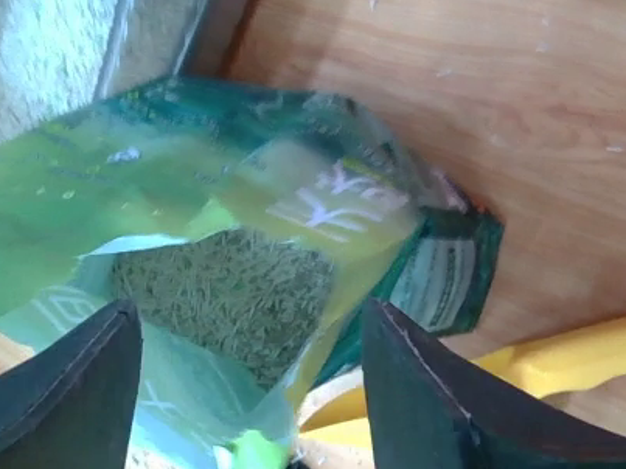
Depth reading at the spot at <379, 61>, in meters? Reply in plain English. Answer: The spot at <379, 61> sits about 0.384 m away.
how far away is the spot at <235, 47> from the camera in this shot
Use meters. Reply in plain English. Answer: I'd estimate 0.425 m.
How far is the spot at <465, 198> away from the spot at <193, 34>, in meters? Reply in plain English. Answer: They're about 0.171 m apart.
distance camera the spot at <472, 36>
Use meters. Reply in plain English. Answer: I'd estimate 0.361 m.
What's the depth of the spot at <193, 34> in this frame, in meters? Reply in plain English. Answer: It's 0.362 m away.
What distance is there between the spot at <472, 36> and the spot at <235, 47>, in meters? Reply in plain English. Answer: Just about 0.149 m.
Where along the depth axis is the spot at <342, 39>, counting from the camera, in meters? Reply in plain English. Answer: Roughly 0.394 m from the viewpoint.
